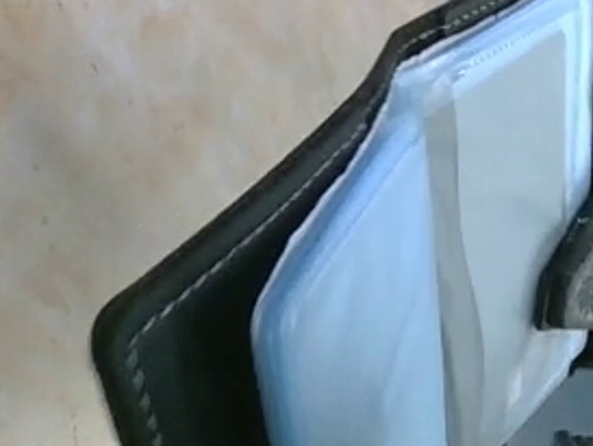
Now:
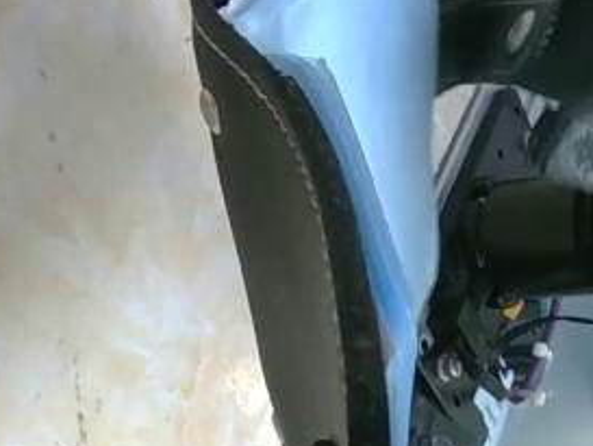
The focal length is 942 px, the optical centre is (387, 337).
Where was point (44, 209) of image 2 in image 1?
[40, 283]
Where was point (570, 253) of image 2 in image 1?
hidden
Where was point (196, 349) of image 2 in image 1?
hidden
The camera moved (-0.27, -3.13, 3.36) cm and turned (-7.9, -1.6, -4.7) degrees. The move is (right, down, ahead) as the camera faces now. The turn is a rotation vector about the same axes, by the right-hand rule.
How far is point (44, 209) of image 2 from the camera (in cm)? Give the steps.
Match in image 1: (40, 283)
Lens distortion: small
Without the rotation = (40, 283) rotated by (7.9, 1.6, 4.7) degrees = (74, 124)
Shift in y = 124 - 209 = -85 px
Pixels from centre = 124 - 337 = -213 px
Depth = (focal length × move down - pixels from centre × move ahead) / shift = (942 × (-3.13) - (-213) × 3.36) / (-85) = (-2948.46 - (-715.68)) / (-85) = -2232.78 / (-85) = 26.3 cm
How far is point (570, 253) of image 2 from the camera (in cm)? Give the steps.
Match in image 1: hidden, so can't triangulate
Estimated depth ≈ 44.8 cm
